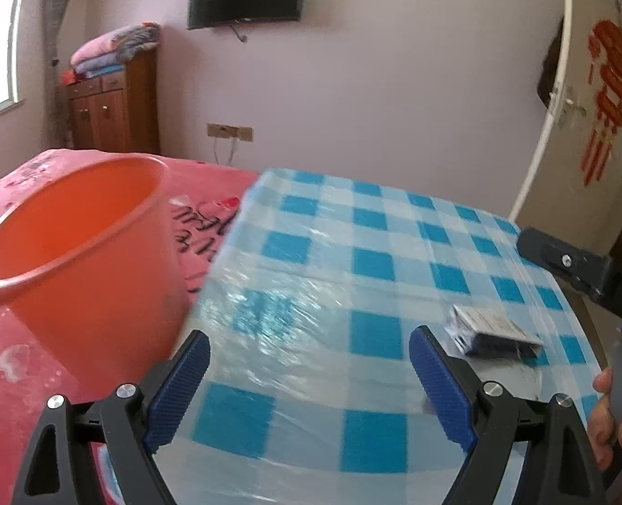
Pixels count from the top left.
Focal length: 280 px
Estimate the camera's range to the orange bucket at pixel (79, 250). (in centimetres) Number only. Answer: 12.3
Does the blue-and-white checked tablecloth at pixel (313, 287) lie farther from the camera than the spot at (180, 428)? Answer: Yes
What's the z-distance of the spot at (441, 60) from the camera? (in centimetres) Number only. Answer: 105.3
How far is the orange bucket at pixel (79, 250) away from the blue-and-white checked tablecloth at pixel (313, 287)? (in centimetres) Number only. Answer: 23.5
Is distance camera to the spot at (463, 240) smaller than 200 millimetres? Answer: No
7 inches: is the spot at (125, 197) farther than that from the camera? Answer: Yes
